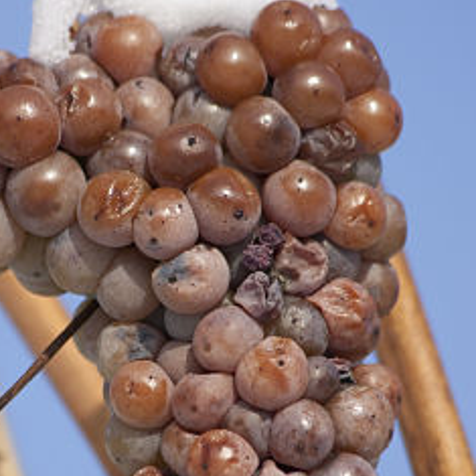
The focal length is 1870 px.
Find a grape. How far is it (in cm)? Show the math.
Position in the image: (45, 193)
Endpoints: (27, 229), (65, 154)
Size in the image = √((65 - 27)² + (229 - 154)²) = 84 px
Actual size ≈ 1.5 cm
Depth = focal length · actual size / size in the image = 1870 · 1.5 / 84 = 33.4 cm
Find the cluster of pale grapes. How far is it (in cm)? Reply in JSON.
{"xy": [199, 286], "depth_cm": 31.5}
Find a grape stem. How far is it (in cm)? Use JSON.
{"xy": [7, 395], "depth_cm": 32.9}
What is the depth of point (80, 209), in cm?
32.4
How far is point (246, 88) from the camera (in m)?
0.33
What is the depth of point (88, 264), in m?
0.33
